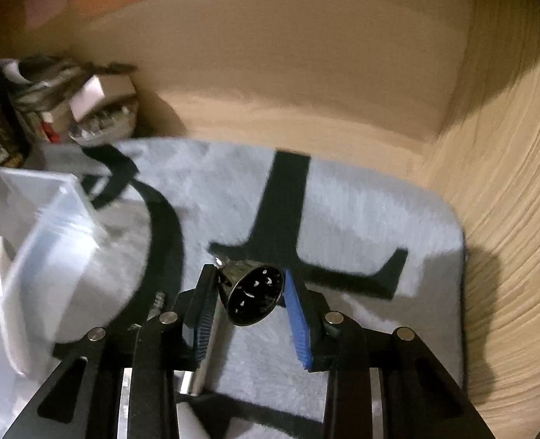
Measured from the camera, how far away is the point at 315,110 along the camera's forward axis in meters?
0.28

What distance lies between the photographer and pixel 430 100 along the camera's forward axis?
22.4cm

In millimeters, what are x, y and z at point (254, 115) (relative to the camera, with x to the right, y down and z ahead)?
(-19, -137, 298)

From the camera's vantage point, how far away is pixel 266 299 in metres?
0.12

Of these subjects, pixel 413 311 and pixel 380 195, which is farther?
pixel 380 195

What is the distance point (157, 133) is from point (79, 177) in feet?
0.48

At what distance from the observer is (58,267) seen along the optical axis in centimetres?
16.0

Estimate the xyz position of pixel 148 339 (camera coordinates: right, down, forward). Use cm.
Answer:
(-3.8, 3.9, 6.3)

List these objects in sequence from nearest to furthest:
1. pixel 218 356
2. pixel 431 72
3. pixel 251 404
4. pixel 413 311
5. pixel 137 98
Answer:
pixel 251 404
pixel 218 356
pixel 413 311
pixel 431 72
pixel 137 98

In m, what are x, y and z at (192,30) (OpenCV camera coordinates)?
(-0.089, -0.229, 0.213)

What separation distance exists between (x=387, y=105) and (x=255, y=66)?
16.8 centimetres

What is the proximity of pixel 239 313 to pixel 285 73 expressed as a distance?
25.9cm

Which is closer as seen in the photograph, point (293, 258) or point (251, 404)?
point (251, 404)

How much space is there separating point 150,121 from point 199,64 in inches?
5.07

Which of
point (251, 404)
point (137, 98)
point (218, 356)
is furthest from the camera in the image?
point (137, 98)

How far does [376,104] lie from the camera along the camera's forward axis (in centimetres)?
25.1

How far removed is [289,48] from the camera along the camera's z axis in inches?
8.77

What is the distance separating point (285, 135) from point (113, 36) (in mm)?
297

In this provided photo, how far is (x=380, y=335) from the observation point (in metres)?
0.07

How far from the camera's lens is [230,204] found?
225 millimetres

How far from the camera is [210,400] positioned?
0.12m

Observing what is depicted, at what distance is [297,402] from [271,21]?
0.35 m
